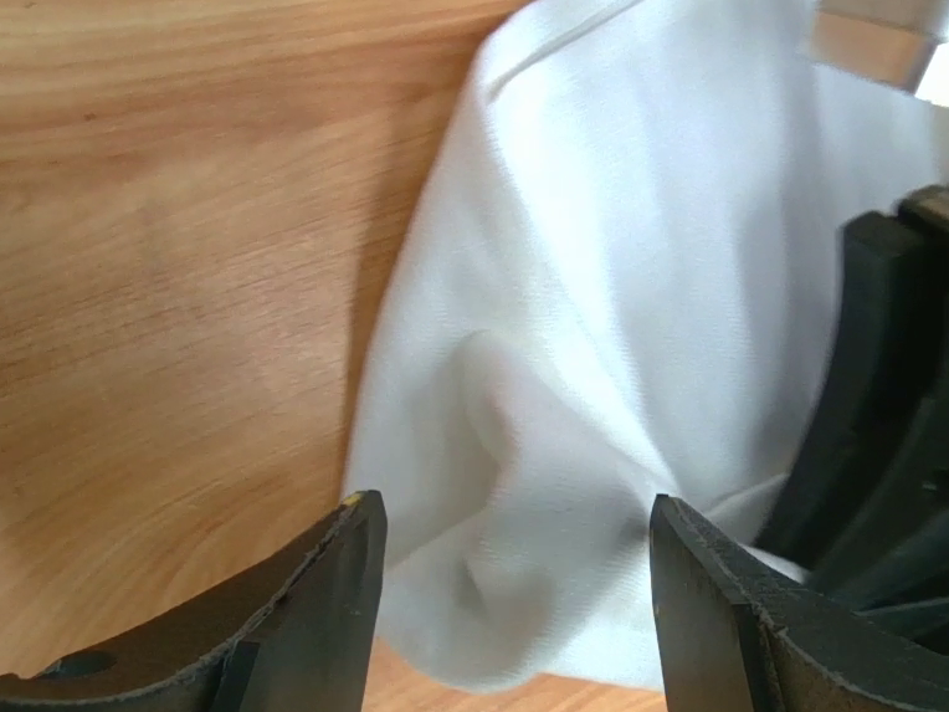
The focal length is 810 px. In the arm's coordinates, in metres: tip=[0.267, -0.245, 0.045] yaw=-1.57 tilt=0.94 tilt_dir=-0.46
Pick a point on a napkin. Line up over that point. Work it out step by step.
Napkin: pixel (590, 333)
Spot straight below the gripper: (439, 492)
Error right in the picture ≈ 0.042 m
Error up in the picture ≈ 0.036 m
Picture right, in the arm's axes = (cos(yaw), sin(yaw)) = (cos(-1.57), sin(-1.57)) = (0.001, -1.000)
Picture up, in the arm's axes = (-sin(yaw), cos(yaw)) = (1.000, 0.001)
Move = error right * picture right + error up * picture up = 0.042 * (0.001, -1.000) + 0.036 * (1.000, 0.001) = (0.036, -0.042) m
Goal = tip + move = (0.267, -0.245) + (0.036, -0.042) = (0.303, -0.287) m
Length of the move = sqrt(0.036^2 + (-0.042)^2) = 0.055 m
Lined up already (within 0.02 m)? 0.055 >= 0.02, so no
